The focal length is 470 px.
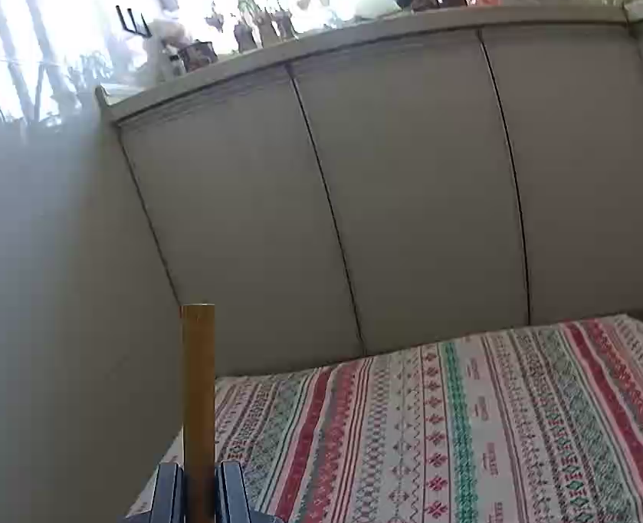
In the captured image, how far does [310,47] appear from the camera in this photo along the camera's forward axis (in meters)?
0.887

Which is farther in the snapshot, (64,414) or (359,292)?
(359,292)

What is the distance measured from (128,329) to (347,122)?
0.601m

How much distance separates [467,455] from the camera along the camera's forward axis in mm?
369

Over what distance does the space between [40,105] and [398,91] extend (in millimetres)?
677

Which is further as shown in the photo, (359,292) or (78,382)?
(359,292)

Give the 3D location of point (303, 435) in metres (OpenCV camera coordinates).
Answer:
(-0.014, 0.169, 0.439)

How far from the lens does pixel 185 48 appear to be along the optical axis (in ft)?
4.629

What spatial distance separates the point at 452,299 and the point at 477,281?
7.0 centimetres

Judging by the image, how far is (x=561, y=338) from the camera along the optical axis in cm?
50.4

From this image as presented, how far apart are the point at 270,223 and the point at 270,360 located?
1.095ft

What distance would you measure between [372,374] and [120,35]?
3.650 feet

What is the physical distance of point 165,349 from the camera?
0.970 metres

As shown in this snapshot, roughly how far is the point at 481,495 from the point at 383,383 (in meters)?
0.198

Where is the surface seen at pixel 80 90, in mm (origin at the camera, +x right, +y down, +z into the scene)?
(-475, -387, 857)

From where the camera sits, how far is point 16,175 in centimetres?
61.9

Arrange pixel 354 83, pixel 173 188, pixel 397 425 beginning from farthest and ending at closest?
pixel 173 188, pixel 354 83, pixel 397 425

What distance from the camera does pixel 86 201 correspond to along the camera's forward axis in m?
0.798

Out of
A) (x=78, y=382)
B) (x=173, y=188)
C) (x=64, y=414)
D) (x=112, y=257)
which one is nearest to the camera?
(x=64, y=414)

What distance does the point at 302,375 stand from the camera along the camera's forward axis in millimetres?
564

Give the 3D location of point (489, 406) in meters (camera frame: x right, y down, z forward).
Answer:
(0.170, 0.131, 0.427)

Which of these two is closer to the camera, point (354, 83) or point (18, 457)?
point (18, 457)

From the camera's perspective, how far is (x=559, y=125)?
2.921ft
